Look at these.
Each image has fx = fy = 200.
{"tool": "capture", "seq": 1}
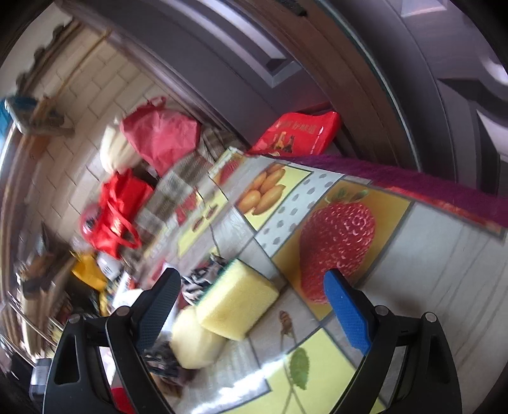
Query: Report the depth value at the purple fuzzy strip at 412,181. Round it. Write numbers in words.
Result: eleven centimetres
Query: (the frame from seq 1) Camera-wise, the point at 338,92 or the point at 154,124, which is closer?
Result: the point at 338,92
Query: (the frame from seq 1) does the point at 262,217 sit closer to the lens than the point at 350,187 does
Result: nope
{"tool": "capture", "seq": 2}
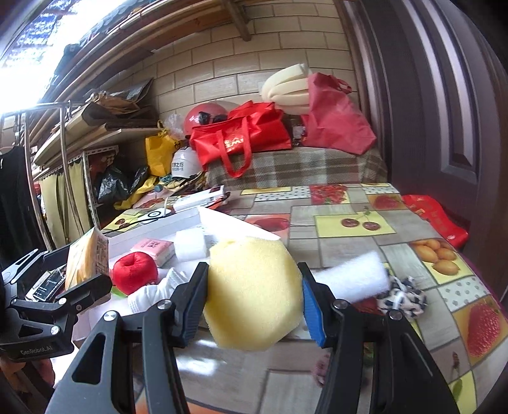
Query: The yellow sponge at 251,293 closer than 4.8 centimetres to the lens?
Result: nope
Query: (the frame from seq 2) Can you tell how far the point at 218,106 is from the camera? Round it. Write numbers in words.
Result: eighty-five centimetres
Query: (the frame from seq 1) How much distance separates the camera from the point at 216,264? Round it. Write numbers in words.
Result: twenty centimetres
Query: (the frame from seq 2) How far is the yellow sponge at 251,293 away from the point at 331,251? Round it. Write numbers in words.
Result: twenty-three centimetres
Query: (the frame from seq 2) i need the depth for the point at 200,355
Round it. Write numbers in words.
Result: fifteen centimetres
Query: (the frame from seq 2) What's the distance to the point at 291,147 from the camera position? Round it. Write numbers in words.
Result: seventy-six centimetres
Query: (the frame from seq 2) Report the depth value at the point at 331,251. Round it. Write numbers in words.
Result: twenty-nine centimetres
